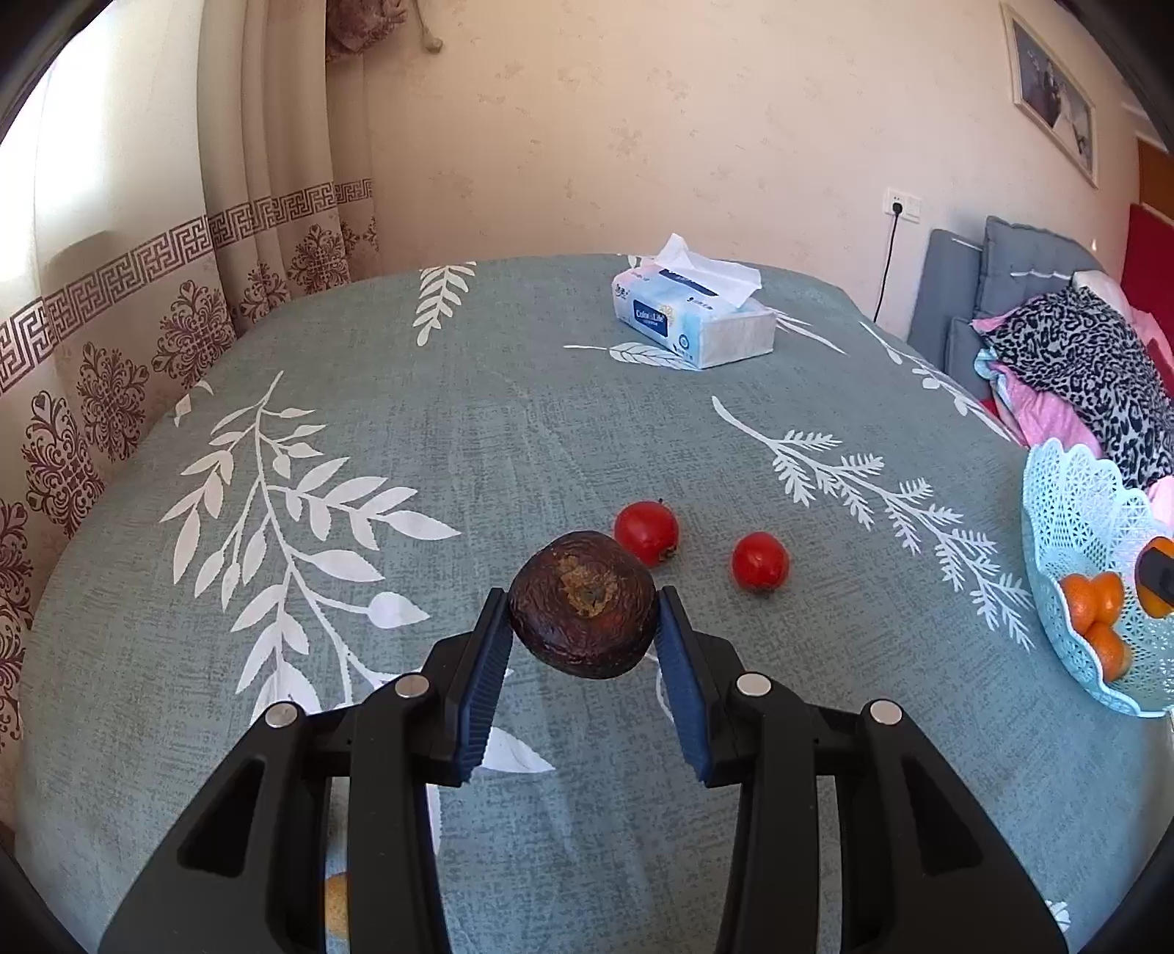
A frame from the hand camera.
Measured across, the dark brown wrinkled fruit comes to 4 centimetres.
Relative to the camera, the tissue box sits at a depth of 33 centimetres.
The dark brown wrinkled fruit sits 11 centimetres from the camera.
